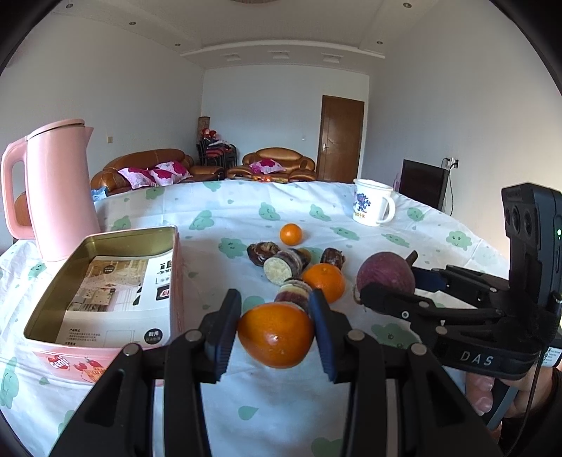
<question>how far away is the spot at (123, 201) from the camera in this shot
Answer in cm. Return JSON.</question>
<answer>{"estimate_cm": 37.3}</answer>
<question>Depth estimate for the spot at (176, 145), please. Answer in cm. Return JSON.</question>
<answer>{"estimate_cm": 342.7}</answer>
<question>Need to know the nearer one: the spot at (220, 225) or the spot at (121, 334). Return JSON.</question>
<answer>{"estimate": "spot at (121, 334)"}</answer>
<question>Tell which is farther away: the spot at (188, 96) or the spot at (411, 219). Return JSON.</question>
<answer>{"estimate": "spot at (188, 96)"}</answer>
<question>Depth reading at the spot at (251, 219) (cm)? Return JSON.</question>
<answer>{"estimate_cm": 44.1}</answer>
